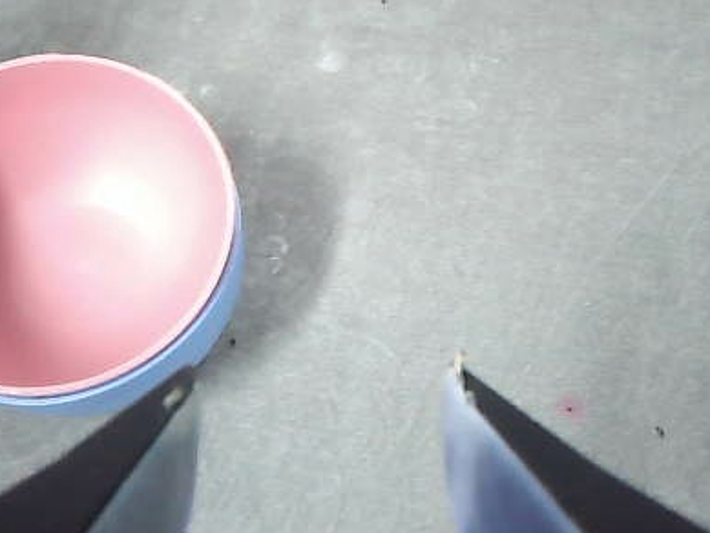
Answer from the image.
Looking through the camera, the spot at pixel (433, 446) is about 0.37 metres away.
In this photo, of the spot at pixel (626, 349) and the spot at pixel (499, 130), the more distant one is the spot at pixel (499, 130).
Seen from the camera, the spot at pixel (623, 260) lies at a depth of 0.40 metres.
In camera coordinates, the spot at pixel (135, 395) has a depth of 0.34 metres.
Of the pair the spot at pixel (280, 448) and the spot at pixel (493, 495), the one farther out is the spot at pixel (280, 448).
